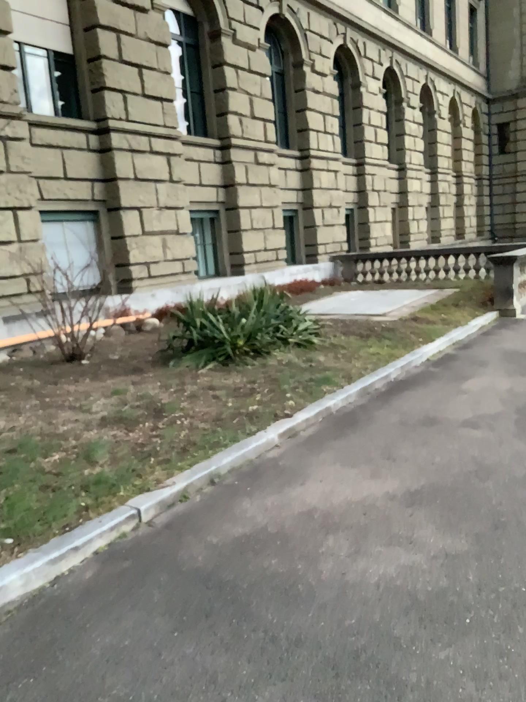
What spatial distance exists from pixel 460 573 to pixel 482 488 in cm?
93

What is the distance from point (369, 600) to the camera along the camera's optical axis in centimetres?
253

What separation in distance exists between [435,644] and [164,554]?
139 centimetres

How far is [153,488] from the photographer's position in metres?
3.59

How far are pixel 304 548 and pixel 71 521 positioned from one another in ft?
4.21

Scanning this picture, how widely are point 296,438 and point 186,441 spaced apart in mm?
868

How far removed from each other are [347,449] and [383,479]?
596 mm

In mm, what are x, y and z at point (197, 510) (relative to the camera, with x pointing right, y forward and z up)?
(-379, 3439, -978)

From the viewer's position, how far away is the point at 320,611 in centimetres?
247

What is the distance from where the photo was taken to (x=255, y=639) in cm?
233

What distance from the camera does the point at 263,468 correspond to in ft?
13.2

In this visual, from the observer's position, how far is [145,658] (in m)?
2.26

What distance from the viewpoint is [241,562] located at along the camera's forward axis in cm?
288

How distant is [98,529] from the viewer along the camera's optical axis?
3154 mm

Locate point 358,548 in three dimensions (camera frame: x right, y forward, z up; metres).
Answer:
(0.49, 2.94, -1.03)

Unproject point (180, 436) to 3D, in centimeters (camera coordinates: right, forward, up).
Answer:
(-61, 443, -70)

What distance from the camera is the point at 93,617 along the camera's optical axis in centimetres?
253
